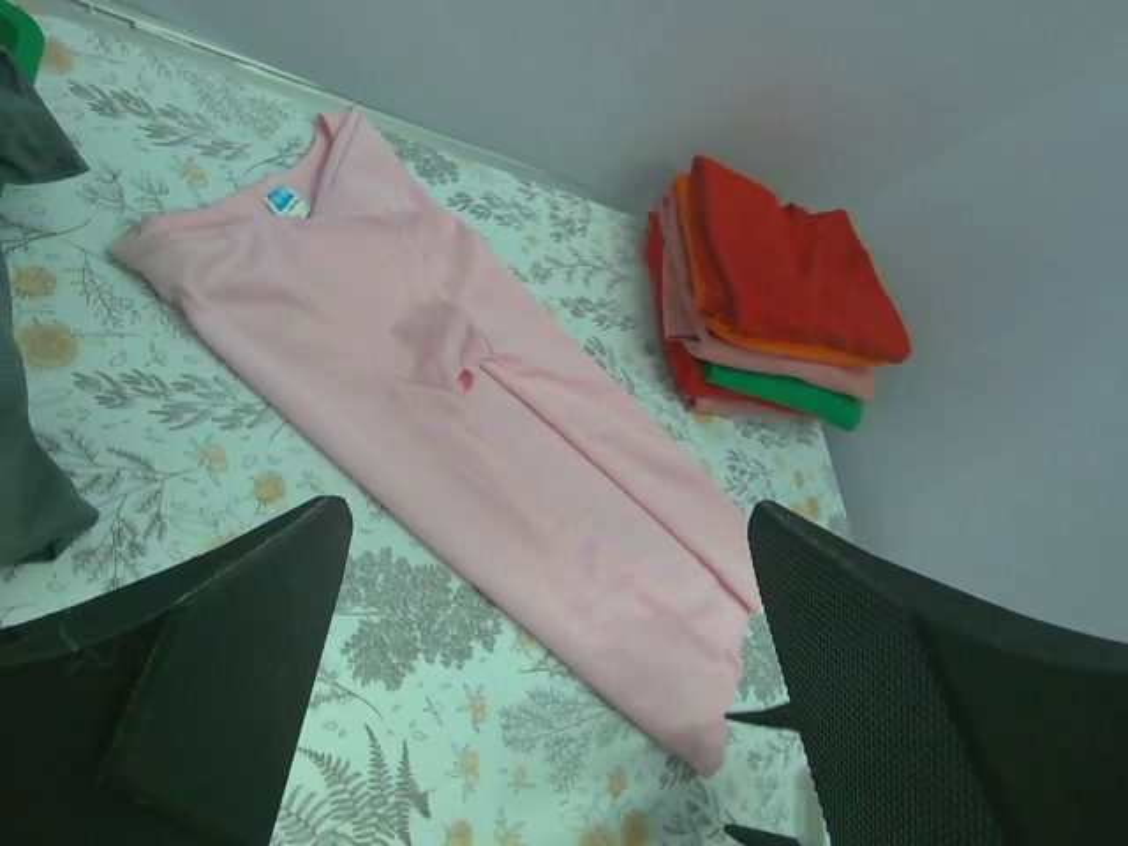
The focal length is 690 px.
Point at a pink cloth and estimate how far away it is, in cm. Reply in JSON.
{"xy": [371, 316], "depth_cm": 50.9}
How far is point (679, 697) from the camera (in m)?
0.587
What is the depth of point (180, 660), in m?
0.084
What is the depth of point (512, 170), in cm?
68.6
